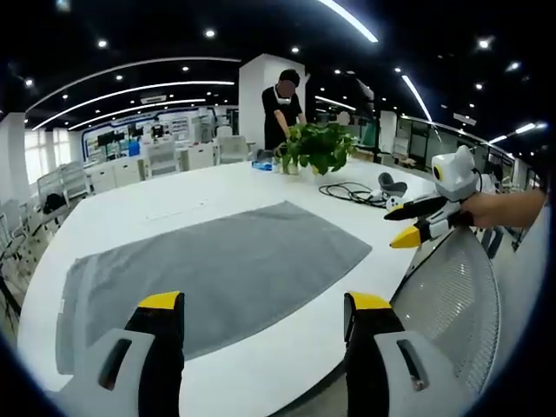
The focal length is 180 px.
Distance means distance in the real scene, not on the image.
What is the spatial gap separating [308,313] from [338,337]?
6.2cm

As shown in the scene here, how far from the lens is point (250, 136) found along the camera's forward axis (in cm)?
355.7

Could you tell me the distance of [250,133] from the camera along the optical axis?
3561 mm

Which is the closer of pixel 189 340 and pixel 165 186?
pixel 189 340

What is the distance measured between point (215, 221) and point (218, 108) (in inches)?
266.96

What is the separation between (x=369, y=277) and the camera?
31.2 cm

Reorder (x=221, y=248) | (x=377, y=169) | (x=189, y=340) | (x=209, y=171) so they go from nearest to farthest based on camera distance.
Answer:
(x=189, y=340) < (x=221, y=248) < (x=209, y=171) < (x=377, y=169)

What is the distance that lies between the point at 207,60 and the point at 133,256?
478.9 cm

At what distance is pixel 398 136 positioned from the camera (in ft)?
16.11

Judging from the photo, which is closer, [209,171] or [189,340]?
[189,340]

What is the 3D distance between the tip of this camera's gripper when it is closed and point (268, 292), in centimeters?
18.4

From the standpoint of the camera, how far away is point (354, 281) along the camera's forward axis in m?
0.30

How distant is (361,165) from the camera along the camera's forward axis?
141.1 cm

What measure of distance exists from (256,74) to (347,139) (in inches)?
136.48

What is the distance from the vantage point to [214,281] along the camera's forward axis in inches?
11.85

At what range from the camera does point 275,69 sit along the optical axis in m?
2.92

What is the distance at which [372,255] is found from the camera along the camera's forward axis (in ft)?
1.23

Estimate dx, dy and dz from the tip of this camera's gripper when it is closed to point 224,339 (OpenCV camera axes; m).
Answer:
(-0.063, 0.123, 0.078)

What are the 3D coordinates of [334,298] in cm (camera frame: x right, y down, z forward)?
(10.5, 14.6, 27.4)

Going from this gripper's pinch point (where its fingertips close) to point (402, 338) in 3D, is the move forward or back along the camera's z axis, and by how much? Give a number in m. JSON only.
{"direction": "back", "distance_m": 0.074}

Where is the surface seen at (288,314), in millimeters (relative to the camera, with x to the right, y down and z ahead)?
(24, 155, 247)

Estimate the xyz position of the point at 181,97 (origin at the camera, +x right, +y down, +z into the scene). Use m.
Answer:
(-3.252, -4.061, 5.033)

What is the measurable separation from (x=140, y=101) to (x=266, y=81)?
4905mm

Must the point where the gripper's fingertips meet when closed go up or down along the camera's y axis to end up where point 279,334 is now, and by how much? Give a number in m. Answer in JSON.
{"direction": "down", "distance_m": 0.120}

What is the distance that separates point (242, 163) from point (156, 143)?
1940 millimetres

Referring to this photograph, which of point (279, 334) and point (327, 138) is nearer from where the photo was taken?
point (279, 334)

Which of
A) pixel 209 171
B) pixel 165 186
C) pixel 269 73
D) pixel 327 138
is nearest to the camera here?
pixel 327 138
